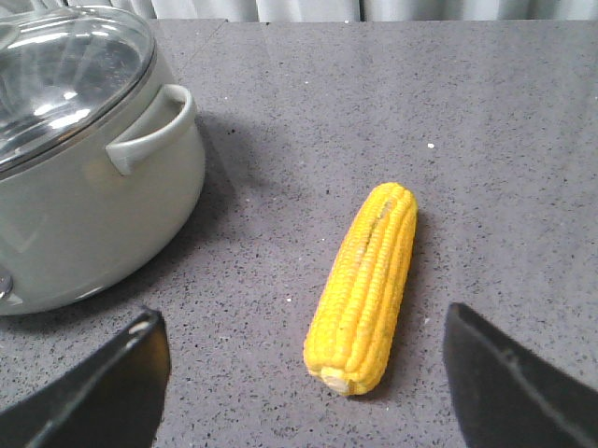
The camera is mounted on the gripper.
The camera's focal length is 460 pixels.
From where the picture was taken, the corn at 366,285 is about 275 millimetres away.
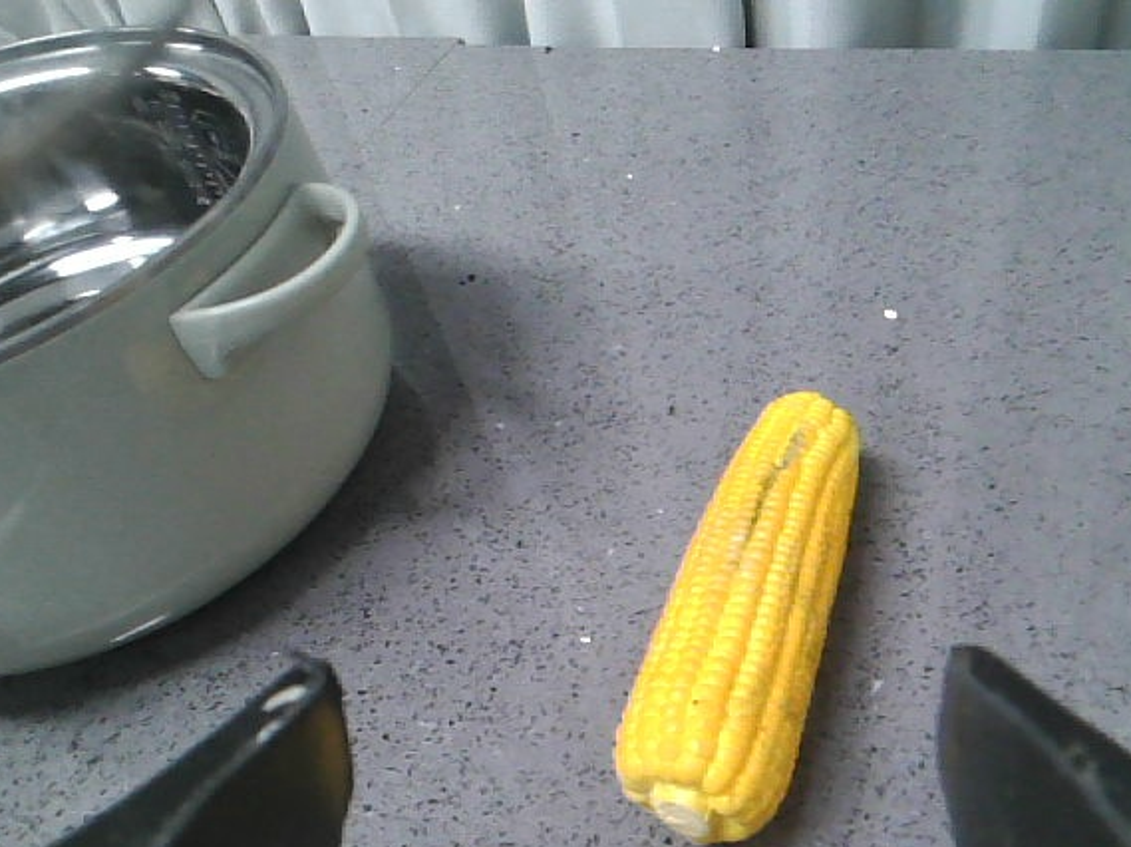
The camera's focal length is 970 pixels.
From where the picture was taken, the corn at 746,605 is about 275 millimetres away.
